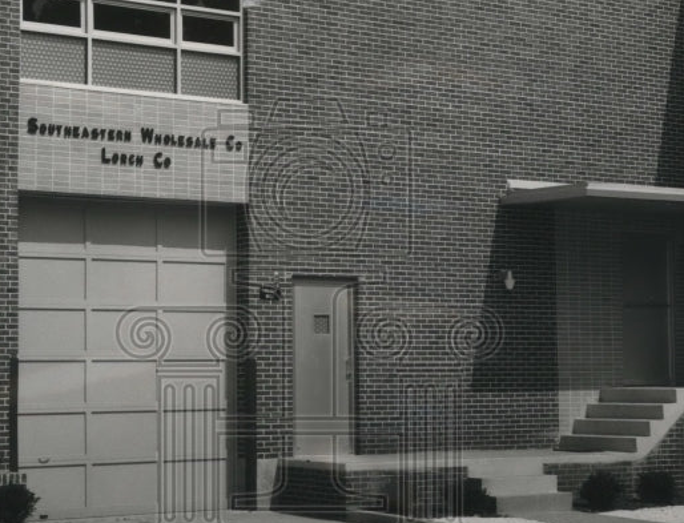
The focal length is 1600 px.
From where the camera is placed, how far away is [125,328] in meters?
18.4

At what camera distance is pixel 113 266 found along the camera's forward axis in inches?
725

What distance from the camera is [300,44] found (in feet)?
64.5

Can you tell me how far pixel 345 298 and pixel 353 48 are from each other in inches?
124

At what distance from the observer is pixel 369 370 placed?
784 inches

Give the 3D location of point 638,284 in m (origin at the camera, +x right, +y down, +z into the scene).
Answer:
(4.19, 0.32, 22.79)

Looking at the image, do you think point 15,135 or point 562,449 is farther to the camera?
point 562,449

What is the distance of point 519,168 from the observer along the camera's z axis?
21.6 meters

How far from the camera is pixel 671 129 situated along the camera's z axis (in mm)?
23274

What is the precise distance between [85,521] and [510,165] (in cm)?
757

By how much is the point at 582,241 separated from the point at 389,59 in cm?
397

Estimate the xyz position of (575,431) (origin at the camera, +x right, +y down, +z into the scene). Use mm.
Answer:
(3126, 2276, 21639)

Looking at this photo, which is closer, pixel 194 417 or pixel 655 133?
pixel 194 417

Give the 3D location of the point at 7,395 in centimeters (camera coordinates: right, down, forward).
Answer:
(-359, 144, 1717)

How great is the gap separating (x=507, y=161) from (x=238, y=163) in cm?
416

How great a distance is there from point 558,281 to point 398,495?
4.95 m

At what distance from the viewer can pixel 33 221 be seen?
704 inches

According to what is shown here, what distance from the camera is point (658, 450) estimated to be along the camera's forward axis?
67.6 feet

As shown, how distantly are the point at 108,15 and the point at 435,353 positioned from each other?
6.01 metres

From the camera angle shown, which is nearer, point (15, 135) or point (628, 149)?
point (15, 135)

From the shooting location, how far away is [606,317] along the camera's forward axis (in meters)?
22.3
